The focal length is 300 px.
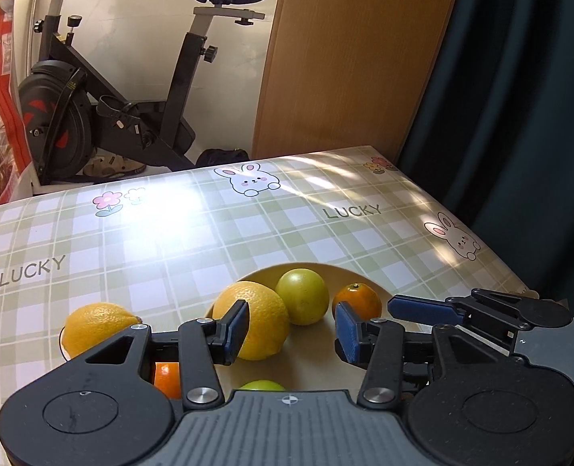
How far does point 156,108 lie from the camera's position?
84.6 cm

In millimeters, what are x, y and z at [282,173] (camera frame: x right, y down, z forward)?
(-7, -86, 433)

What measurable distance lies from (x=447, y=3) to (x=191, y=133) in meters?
0.84

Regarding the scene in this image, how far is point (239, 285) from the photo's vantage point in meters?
0.22

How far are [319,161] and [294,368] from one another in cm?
35.6

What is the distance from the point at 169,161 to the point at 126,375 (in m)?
1.00

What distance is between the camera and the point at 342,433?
0.155 ft

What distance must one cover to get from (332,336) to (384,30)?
0.50 m

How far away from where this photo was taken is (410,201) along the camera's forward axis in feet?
1.45

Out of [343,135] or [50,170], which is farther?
[50,170]

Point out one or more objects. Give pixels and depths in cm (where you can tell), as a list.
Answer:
- green fruit (302, 296): 22.8 cm
- cream plate (371, 282)
- big yellow citrus (256, 318)
- small orange (356, 298)

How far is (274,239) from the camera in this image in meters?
0.33

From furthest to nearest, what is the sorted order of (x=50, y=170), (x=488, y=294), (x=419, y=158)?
(x=50, y=170) > (x=419, y=158) > (x=488, y=294)

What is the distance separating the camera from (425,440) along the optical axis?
0.137 feet

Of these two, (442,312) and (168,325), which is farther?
(168,325)

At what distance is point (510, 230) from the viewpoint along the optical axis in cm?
38.4

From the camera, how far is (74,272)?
0.803 ft

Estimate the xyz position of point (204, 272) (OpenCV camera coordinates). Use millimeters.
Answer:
(-79, 38, 280)
